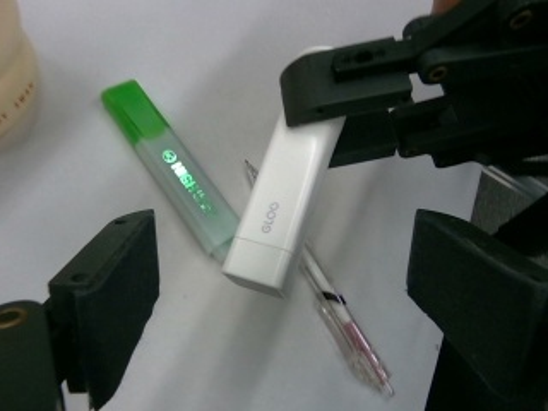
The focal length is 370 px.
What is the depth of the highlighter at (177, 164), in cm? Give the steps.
True size ≈ 2.3 cm
Endpoints: (157, 180), (190, 156)
Apparent size = √((190 − 157)² + (180 − 156)²) = 41 px
Distance = focal length × true size ÷ apparent size = 370 × 2.3 ÷ 41 = 20.8 cm
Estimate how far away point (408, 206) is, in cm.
25.6
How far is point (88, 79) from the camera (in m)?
0.231
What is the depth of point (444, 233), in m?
0.086
